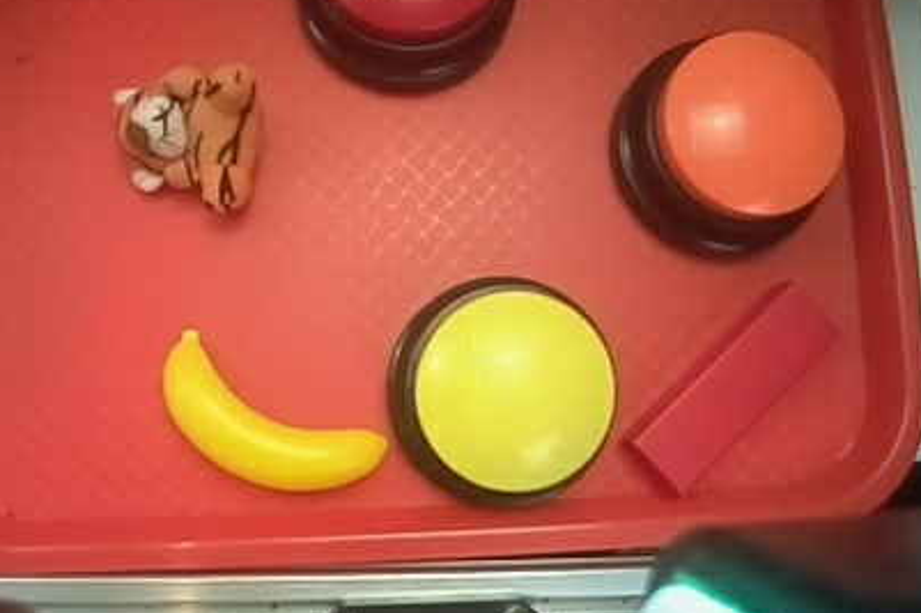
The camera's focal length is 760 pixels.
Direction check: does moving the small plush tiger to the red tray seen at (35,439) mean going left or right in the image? left
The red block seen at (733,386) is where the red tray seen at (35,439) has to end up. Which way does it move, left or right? right
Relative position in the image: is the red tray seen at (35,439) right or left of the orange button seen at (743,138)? left
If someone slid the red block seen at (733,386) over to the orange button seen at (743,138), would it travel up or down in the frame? up
